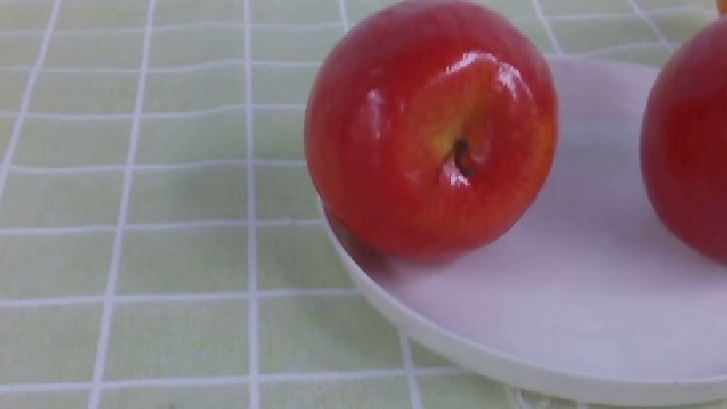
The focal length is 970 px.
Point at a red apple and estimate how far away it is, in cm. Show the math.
Pixel: (432, 120)
Endpoints: (304, 129), (556, 129)
Span in the image = 556 - 304 = 252 px
True span ~ 7.7 cm
Distance from the camera = focal length * true span / span in the image = 970 * 7.7 / 252 = 29.6 cm
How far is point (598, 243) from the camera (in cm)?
33.7
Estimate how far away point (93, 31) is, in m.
0.466
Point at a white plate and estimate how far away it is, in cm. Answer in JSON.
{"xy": [588, 307], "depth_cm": 31.3}
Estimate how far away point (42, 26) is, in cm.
47.1
